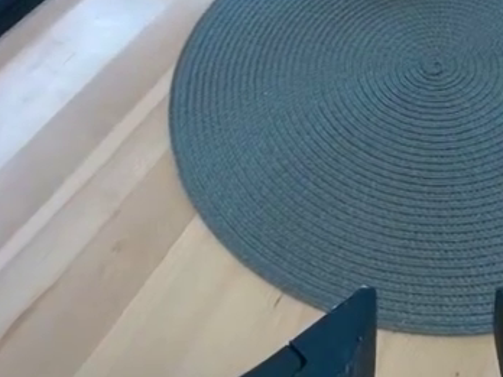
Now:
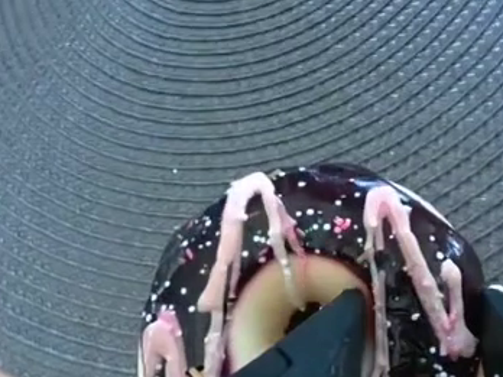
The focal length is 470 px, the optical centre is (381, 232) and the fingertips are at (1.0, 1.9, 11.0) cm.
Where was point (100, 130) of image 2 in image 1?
[319, 153]
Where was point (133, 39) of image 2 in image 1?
[352, 114]
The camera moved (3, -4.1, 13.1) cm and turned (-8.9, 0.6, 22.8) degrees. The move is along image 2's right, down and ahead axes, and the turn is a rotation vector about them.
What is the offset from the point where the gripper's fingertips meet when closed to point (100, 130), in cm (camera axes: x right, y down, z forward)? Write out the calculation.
In image 1: (319, 153)
Lens distortion: small
With the camera's turn undone = (319, 153) rotated by (8.9, -0.6, -22.8) degrees = (270, 110)
Shift in x = 270 - 100 = 170 px
Pixels from centre = 270 - 381 = -111 px
Depth = (focal length · move right - pixels from centre · move ahead) / shift = (470 · 3 - (-111) · 13.1) / 170 = (1410 - (-1454.1)) / 170 = 2864.1 / 170 = 16.8 cm
Right of the camera ≈ -10.2 cm
Down from the camera ≈ -3.7 cm
Offset = (right, down, depth) - fingertips = (-10.2, -3.7, 16.8) - (1.0, 1.9, 11.0) = (-11.2, -5.6, 5.8) cm
Between the fingers? no
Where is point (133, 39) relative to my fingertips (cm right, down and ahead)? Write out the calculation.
In image 1: (352, 114)
Lens distortion: small
With the camera's turn undone = (352, 114) rotated by (8.9, -0.6, -22.8) degrees = (285, 57)
Shift in x = 285 - 133 = 152 px
Pixels from centre = 285 - 381 = -96 px
Depth = (focal length · move right - pixels from centre · move ahead) / shift = (470 · 3 - (-96) · 13.1) / 152 = (1410 - (-1257.6)) / 152 = 2667.6 / 152 = 17.6 cm
Right of the camera = (x - centre x) · depth / focal length = (133 - 381) · 17.6 / 470 = -9.3 cm
Down from the camera = (y - centre y) · depth / focal length = (39 - 232) · 17.6 / 470 = -7.2 cm
Offset = (right, down, depth) - fingertips = (-9.3, -7.2, 17.6) - (1.0, 1.9, 11.0) = (-10.3, -9.1, 6.6) cm
Between the fingers? no
